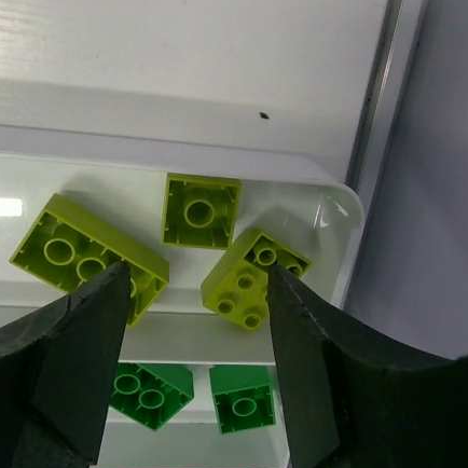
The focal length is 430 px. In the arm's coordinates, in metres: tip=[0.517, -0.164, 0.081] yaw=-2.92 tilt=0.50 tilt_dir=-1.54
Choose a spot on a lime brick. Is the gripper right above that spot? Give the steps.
Lime brick: at (233, 289)
Going straight down, the gripper lands at: (191, 228)
Offset right in the picture ≈ 0.019 m
Offset up in the picture ≈ -0.033 m
Picture right, in the arm's axes = (cos(yaw), sin(yaw)) = (cos(-2.92), sin(-2.92)) = (-0.976, -0.220)
Picture up, in the arm's axes = (-sin(yaw), cos(yaw)) = (0.220, -0.976)
Move = offset right × picture right + offset up × picture up = 0.019 × (-0.976, -0.220) + (-0.033) × (0.220, -0.976) = (-0.026, 0.028) m
Target = tip + move = (0.517, -0.164) + (-0.026, 0.028) = (0.491, -0.136) m
Length of the move = √((-0.026)² + 0.028²) = 0.038 m
Lined up (within 0.02 m)? 0.038 ≥ 0.02, so no
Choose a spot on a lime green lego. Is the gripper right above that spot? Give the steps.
Lime green lego: at (200, 206)
Going straight down, the gripper lands at: (191, 228)
Offset right in the picture ≈ 0.004 m
Offset up in the picture ≈ 0.008 m
Picture right, in the arm's axes = (cos(yaw), sin(yaw)) = (cos(-2.92), sin(-2.92)) = (-0.976, -0.220)
Picture up, in the arm's axes = (-sin(yaw), cos(yaw)) = (0.220, -0.976)
Move = offset right × picture right + offset up × picture up = 0.004 × (-0.976, -0.220) + 0.008 × (0.220, -0.976) = (-0.002, -0.009) m
Target = tip + move = (0.517, -0.164) + (-0.002, -0.009) = (0.515, -0.173) m
Length of the move = √((-0.002)² + (-0.009)²) = 0.009 m
Lined up (within 0.02 m)? 0.009 < 0.02, so yes
